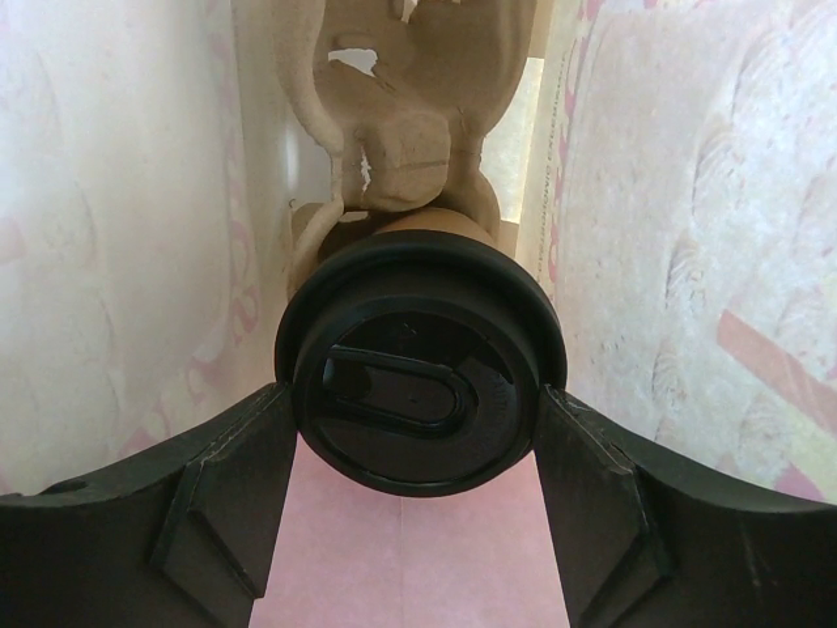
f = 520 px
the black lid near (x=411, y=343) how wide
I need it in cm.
About 7.4 centimeters.
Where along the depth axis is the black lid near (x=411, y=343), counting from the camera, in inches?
Maybe 5.3 inches.
